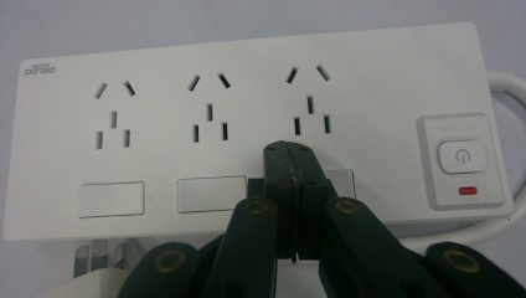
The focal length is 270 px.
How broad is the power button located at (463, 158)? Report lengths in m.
Approximately 0.018 m.
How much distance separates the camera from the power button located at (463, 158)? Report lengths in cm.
Approximately 10.7 cm.
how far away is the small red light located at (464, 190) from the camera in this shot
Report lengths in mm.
Approximately 105 mm.
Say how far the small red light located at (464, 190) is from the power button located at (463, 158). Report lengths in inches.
Approximately 0.5 in.
